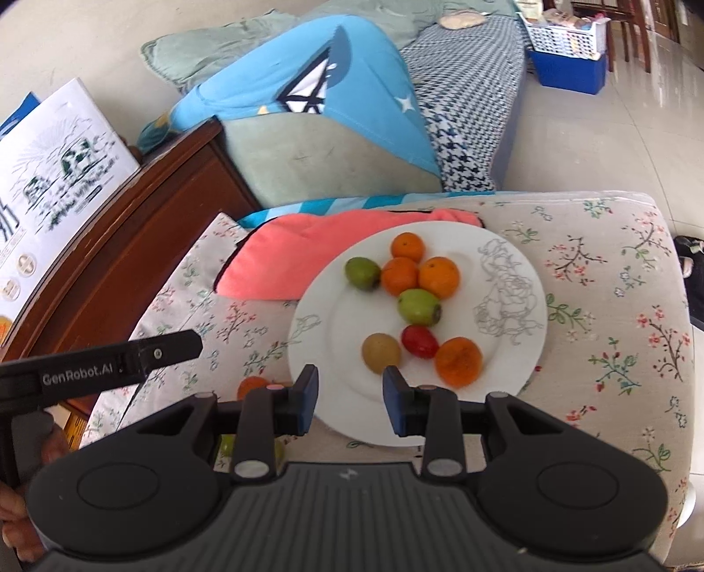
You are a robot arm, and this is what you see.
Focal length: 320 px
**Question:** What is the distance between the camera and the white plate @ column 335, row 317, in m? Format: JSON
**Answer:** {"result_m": 0.282}

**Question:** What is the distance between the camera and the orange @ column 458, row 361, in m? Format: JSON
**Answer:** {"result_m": 0.188}

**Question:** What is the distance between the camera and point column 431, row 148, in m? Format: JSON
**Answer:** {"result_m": 0.358}

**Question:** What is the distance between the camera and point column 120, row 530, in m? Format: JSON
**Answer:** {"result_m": 0.033}

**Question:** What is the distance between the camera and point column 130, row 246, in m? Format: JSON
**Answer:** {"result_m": 0.372}

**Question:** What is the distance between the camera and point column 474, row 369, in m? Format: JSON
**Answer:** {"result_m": 0.185}

